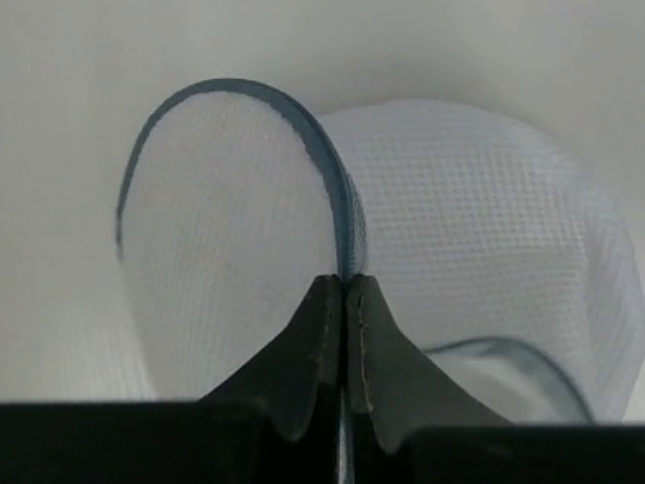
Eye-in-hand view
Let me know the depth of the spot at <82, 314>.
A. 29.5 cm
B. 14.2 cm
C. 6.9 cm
A
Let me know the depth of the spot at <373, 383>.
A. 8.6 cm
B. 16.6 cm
A
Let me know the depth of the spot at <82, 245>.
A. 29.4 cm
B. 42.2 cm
A
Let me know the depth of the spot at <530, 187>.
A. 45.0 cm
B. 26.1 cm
B
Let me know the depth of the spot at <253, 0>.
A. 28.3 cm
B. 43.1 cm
A
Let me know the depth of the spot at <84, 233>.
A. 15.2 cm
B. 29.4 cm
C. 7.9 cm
B
